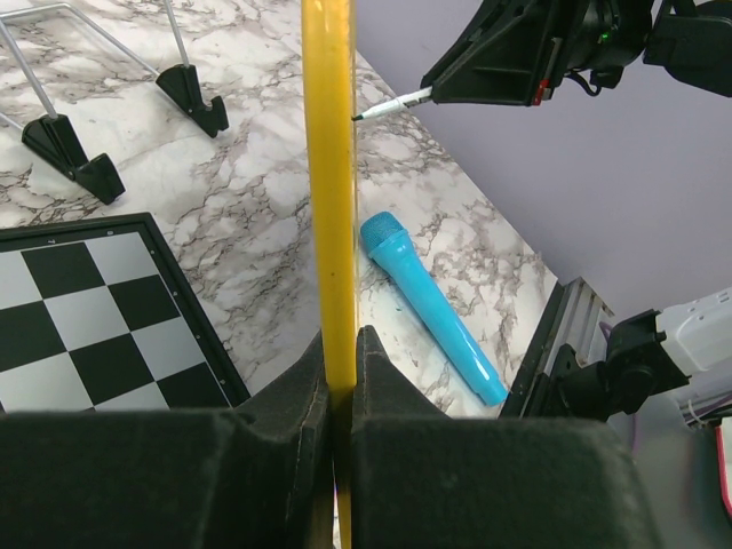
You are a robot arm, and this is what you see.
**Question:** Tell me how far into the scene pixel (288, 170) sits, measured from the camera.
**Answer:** The depth is 492 mm.

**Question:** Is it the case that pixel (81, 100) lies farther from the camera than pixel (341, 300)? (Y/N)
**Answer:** Y.

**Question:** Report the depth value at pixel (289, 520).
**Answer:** Roughly 61 mm from the viewpoint.

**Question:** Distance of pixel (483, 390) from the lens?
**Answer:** Depth: 465 mm.

